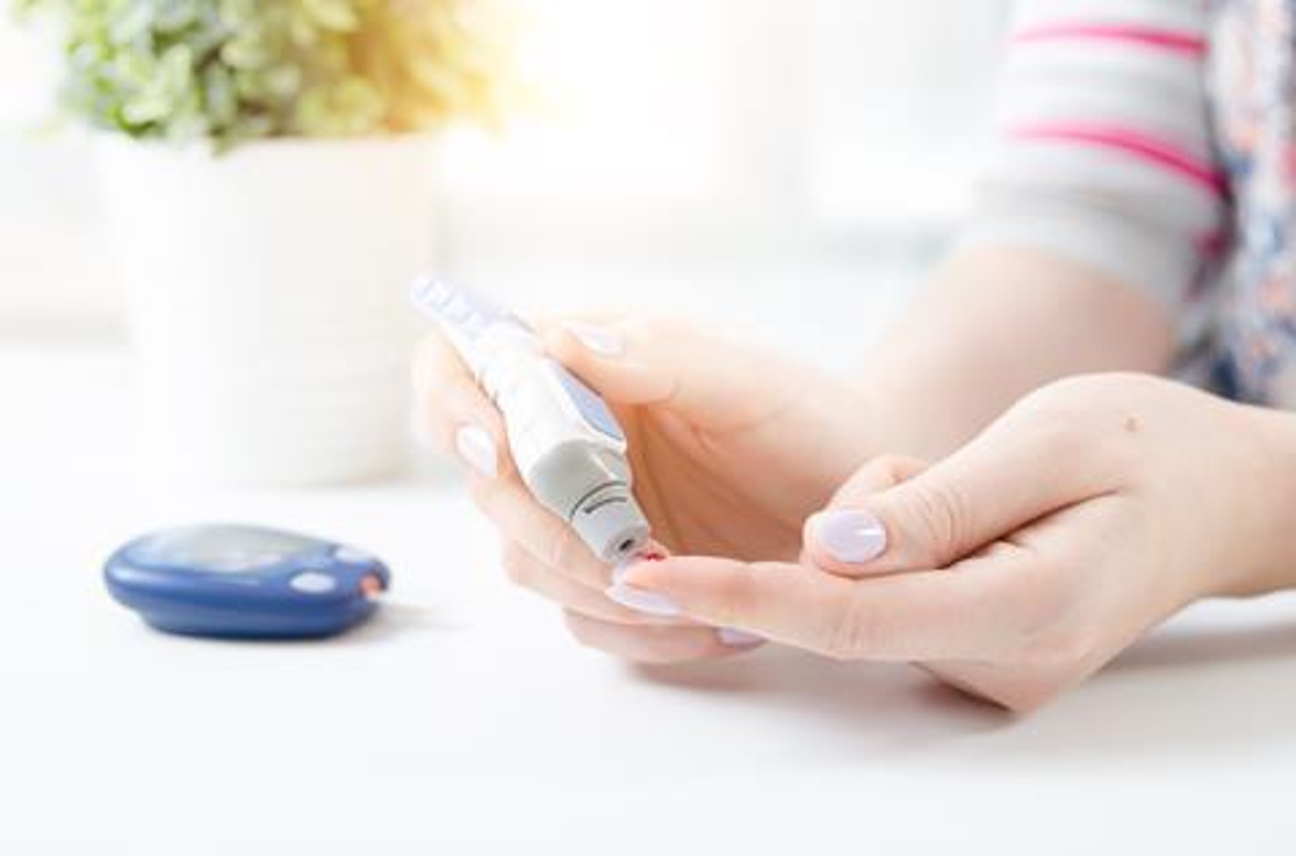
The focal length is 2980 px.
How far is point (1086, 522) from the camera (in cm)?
75.4
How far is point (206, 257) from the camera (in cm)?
99.6
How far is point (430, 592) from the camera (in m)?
0.885
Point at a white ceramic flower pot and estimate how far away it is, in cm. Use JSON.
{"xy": [271, 303], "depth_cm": 100.0}
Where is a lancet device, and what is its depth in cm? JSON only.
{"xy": [546, 419], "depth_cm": 76.0}
